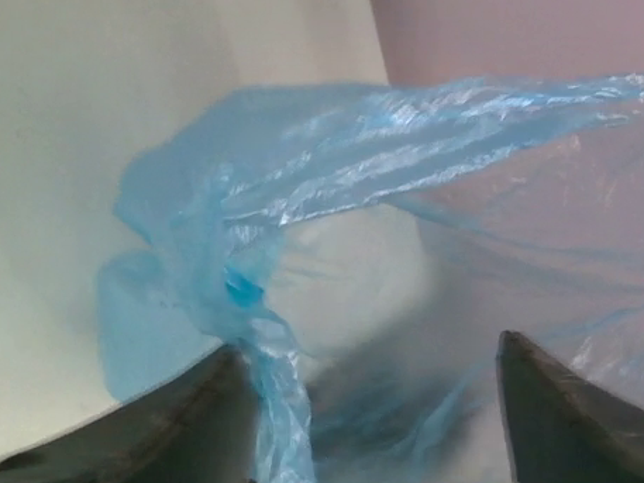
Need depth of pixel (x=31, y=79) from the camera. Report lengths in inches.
17.7 in
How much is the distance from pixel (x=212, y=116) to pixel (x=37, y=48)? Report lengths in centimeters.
15.1 cm
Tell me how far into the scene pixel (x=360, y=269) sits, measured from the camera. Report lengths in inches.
27.6 in
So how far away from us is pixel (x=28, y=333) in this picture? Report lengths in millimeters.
430 mm
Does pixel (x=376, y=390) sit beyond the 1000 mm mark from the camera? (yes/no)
no
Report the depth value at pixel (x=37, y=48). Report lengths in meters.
0.455 m
